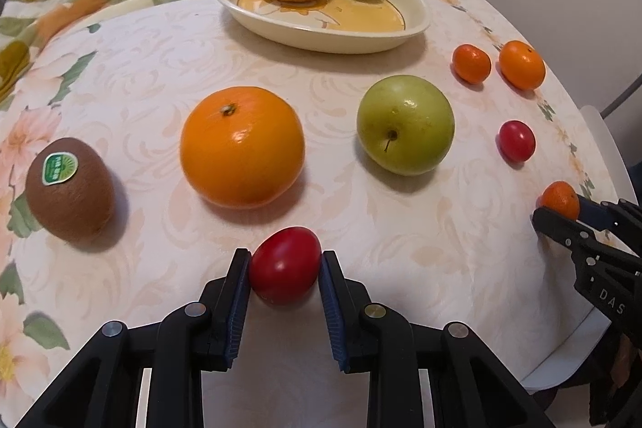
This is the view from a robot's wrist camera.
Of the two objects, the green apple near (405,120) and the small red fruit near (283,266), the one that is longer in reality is the green apple.
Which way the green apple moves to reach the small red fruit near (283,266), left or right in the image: left.
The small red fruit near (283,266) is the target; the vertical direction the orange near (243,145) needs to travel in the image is down.
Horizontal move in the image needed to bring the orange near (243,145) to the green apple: right.
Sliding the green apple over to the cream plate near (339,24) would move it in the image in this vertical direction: up.
